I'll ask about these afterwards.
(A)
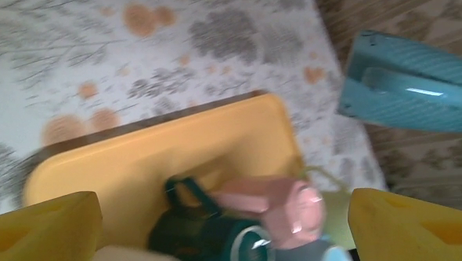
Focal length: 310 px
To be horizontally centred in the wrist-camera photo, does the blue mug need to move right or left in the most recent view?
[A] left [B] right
A
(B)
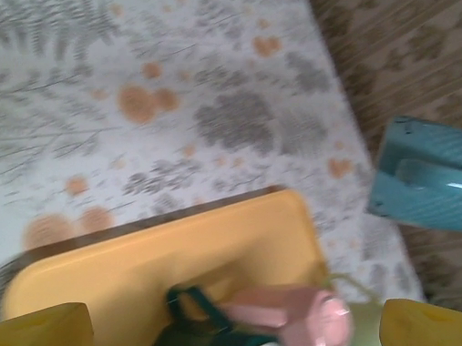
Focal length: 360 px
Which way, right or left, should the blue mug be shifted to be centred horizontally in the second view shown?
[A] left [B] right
A
